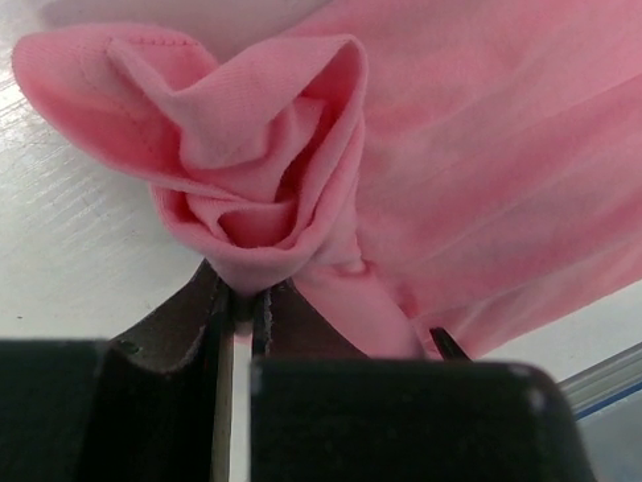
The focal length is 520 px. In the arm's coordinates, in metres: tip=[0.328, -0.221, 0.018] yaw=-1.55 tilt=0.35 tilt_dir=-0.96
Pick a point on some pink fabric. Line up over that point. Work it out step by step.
Pink fabric: at (461, 151)
Going straight down, the gripper lands at: (247, 241)
Gap right in the picture ≈ 0.064 m
Gap up in the picture ≈ 0.022 m
Picture right, in the arm's axes = (cos(yaw), sin(yaw)) = (cos(-1.55), sin(-1.55)) = (0.021, -1.000)
Picture up, in the arm's axes = (-sin(yaw), cos(yaw)) = (1.000, 0.021)
Move = gap right × picture right + gap up × picture up = 0.064 × (0.021, -1.000) + 0.022 × (1.000, 0.021) = (0.023, -0.064) m
Goal = tip + move = (0.328, -0.221) + (0.023, -0.064) = (0.351, -0.285) m
Length of the move = √(0.023² + (-0.064)²) = 0.068 m
Already lined up (within 0.02 m)? 0.068 ≥ 0.02, so no
